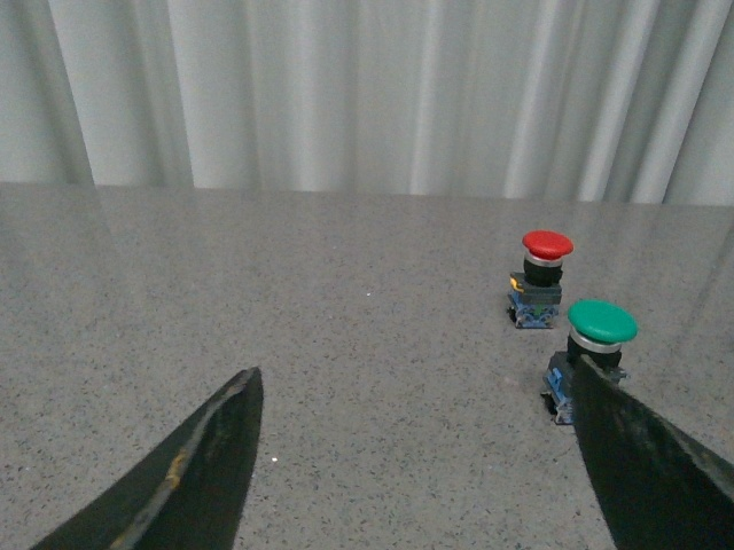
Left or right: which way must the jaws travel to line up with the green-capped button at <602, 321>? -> right
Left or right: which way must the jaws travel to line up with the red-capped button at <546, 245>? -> right
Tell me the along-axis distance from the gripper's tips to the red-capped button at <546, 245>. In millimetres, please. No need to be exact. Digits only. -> 241
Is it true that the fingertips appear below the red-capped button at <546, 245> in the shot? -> yes
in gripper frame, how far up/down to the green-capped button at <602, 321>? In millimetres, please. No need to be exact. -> down 82
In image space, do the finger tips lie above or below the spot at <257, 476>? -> above
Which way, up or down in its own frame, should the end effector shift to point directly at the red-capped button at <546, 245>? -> down
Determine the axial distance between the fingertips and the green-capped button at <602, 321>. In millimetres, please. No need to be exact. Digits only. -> 139
